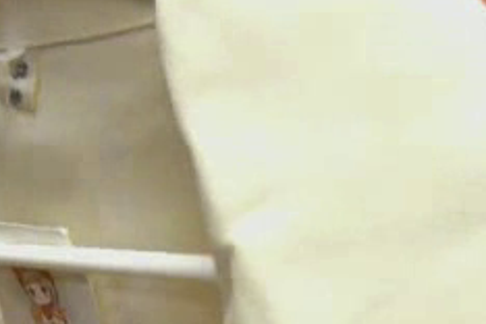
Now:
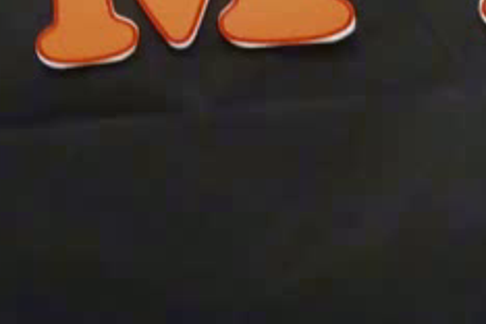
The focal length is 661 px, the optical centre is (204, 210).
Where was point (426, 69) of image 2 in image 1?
out of view
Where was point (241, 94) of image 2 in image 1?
hidden
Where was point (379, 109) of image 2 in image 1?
out of view
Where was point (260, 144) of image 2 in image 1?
hidden
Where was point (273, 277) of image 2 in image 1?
out of view
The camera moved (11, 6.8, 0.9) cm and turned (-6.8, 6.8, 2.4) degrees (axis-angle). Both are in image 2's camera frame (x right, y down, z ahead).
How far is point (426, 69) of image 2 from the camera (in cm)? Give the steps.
In image 1: out of view, so can't triangulate
Estimated depth ~ 71.4 cm
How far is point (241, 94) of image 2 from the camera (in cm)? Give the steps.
In image 1: hidden, so can't triangulate
Estimated depth ~ 74.5 cm
